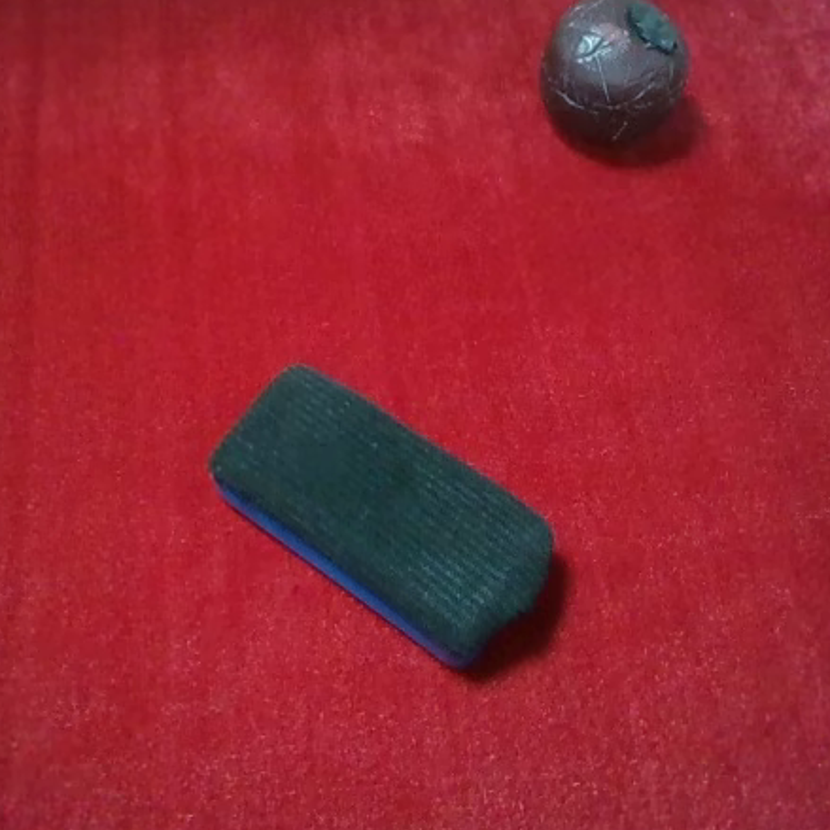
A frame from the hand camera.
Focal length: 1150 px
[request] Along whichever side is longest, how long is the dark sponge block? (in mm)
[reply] roughly 116 mm
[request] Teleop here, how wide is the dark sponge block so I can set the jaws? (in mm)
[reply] roughly 55 mm
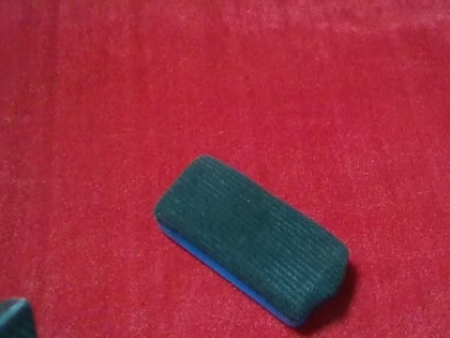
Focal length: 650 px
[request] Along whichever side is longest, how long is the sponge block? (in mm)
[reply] roughly 115 mm
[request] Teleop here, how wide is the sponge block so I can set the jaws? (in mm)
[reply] roughly 55 mm
